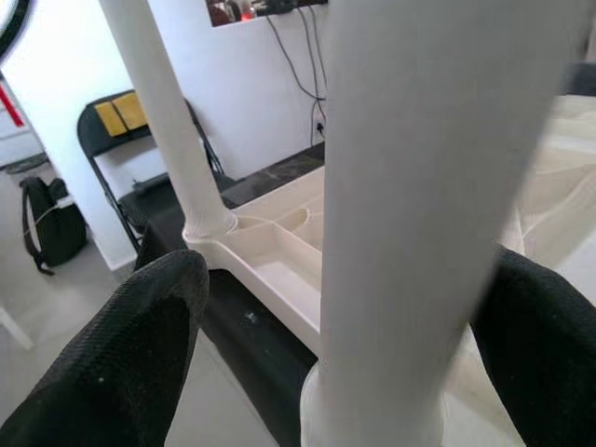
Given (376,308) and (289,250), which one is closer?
(376,308)

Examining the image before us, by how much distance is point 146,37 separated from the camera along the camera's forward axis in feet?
0.94

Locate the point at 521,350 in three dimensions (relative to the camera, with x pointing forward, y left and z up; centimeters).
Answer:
(7.1, -4.2, -2.5)

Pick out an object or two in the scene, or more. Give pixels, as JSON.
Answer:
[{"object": "leg", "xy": [420, 186]}]

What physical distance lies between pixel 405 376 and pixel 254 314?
258mm

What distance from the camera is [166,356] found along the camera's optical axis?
73 millimetres

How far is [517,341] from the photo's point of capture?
0.07 m

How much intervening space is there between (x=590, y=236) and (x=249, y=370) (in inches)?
11.05

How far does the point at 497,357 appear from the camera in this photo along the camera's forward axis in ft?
0.25

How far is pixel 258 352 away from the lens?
0.943 feet

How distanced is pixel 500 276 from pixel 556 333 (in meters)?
0.02

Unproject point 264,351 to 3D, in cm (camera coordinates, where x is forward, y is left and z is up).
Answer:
(28.6, 2.4, -10.2)

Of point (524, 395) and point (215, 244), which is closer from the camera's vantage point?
point (524, 395)

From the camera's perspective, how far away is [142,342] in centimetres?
6.6

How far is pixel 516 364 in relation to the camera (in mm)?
72

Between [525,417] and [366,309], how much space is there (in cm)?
3.6

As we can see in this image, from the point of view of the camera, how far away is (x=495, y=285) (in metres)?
0.08

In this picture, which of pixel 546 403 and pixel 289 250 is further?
pixel 289 250
